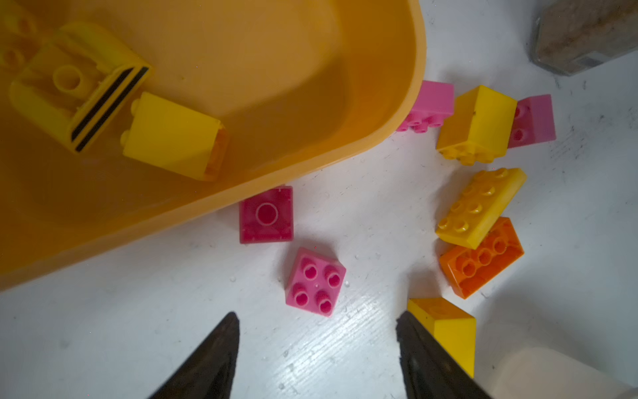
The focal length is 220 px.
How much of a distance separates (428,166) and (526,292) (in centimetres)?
14.1

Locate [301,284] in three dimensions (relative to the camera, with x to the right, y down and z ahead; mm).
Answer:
(-11, 54, 143)

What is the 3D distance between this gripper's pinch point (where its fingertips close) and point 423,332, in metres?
0.041

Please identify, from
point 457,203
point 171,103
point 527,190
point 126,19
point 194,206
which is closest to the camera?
point 194,206

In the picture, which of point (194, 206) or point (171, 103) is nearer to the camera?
point (194, 206)

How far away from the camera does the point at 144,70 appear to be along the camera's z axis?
130mm

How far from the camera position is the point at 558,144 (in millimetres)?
203

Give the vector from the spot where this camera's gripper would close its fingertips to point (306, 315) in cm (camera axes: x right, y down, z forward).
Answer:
(-0.7, 3.1, 6.9)

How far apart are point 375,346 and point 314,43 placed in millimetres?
214

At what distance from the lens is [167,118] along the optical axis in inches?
4.47

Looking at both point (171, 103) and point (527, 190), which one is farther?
point (527, 190)

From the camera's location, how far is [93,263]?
139mm

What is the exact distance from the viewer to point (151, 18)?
0.456ft

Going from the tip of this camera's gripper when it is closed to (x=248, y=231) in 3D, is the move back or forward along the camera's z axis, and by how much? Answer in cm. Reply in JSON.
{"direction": "forward", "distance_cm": 4.0}

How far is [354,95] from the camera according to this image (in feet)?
0.521

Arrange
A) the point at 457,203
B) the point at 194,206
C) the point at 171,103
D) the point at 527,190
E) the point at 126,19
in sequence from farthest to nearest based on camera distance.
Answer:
the point at 527,190 > the point at 457,203 > the point at 126,19 > the point at 171,103 > the point at 194,206

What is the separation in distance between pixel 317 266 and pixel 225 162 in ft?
0.290

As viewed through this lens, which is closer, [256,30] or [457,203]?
[256,30]

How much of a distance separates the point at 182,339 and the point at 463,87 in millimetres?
273

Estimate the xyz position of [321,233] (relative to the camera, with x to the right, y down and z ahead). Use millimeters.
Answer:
(3, 27, 165)

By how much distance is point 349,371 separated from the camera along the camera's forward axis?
169 mm

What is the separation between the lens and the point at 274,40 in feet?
0.503

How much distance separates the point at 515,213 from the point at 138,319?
0.975 ft

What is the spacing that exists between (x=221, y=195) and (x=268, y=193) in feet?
0.155

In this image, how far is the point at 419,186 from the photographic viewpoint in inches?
7.02

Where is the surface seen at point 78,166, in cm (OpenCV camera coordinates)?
(-14.4, -1.6, 13.4)

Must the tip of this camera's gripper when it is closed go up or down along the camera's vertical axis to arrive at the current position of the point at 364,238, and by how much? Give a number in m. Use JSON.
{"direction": "up", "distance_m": 0.020}
